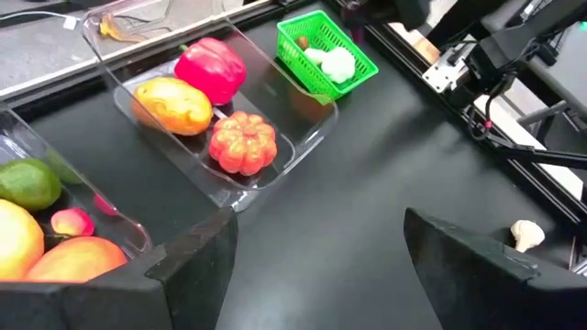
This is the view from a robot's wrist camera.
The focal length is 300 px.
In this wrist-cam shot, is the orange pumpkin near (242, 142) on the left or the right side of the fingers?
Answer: Pretty sure it's left.
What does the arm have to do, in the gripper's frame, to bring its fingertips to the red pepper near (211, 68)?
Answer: The fingertips will meet the red pepper near (211, 68) after a gripper-frame move of 11.6 cm left, 4.6 cm up and 28.9 cm forward.
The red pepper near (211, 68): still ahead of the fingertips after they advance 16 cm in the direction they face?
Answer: Yes
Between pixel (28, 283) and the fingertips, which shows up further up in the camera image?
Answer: In the camera image, the fingertips appear further up.
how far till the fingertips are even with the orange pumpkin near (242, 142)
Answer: Around 23.5 cm to go.
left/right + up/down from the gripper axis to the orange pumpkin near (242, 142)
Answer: It's 7.3 cm left and 3.4 cm down in the gripper's frame.
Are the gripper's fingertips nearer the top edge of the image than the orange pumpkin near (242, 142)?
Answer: No.
